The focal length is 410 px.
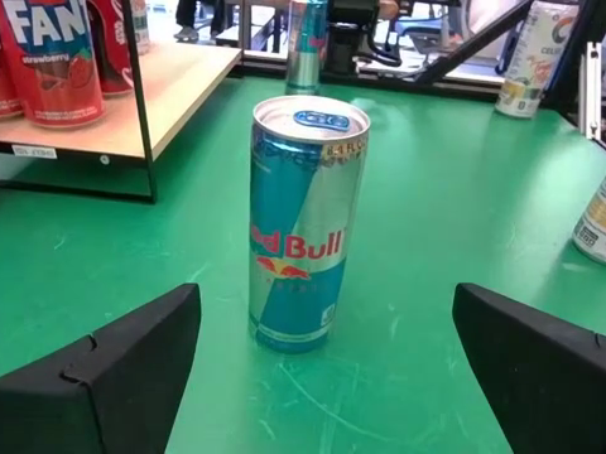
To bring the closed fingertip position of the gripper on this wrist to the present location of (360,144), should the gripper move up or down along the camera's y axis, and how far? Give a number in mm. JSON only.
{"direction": "up", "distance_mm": 56}

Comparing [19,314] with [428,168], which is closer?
[19,314]

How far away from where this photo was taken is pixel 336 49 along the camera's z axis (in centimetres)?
68.3

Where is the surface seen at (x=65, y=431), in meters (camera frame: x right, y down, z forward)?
(-0.031, 0.027, 0.052)

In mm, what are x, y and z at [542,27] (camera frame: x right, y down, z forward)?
(345, -288, 597)

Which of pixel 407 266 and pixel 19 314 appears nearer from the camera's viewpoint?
pixel 19 314

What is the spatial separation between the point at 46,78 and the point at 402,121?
455mm

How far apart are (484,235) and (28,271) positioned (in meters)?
0.372

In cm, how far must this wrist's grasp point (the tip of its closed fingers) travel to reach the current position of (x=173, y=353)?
4.2

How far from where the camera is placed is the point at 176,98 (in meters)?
0.451

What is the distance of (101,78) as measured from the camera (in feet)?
1.313

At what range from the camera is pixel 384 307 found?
0.289 m

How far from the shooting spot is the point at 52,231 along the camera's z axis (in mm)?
317

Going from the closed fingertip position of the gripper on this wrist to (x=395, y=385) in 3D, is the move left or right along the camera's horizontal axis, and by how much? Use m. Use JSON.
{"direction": "right", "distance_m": 0.047}

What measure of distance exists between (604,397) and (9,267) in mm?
332

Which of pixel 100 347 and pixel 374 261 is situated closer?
pixel 100 347

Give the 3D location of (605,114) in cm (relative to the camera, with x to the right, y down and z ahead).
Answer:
(54.6, -20.4, 74.9)

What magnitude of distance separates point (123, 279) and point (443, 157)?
1.318 feet

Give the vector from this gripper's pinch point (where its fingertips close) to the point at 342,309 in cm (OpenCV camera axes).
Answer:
(2.1, 3.7, 17.4)

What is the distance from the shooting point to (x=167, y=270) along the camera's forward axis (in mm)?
295

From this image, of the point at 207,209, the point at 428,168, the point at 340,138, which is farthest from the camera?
the point at 428,168

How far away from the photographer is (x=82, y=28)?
12.63 inches

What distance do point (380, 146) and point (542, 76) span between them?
317 mm

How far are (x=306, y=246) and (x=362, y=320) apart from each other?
0.336ft

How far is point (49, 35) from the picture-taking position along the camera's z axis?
0.994 ft

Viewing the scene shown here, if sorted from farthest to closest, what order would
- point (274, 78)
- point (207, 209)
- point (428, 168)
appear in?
1. point (274, 78)
2. point (428, 168)
3. point (207, 209)

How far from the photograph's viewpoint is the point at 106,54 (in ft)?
1.272
